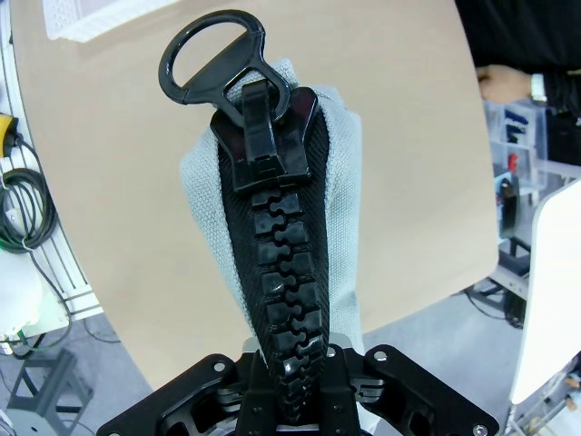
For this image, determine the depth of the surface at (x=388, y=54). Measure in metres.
Close to 0.364 metres.
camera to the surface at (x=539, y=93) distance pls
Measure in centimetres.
About 43.3 centimetres.
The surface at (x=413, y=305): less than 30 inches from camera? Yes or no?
yes
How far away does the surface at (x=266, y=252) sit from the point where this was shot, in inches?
Its depth is about 3.3 inches.
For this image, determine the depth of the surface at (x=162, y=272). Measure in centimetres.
It's 39.1 centimetres away.
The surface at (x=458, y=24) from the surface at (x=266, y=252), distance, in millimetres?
Around 473 millimetres.
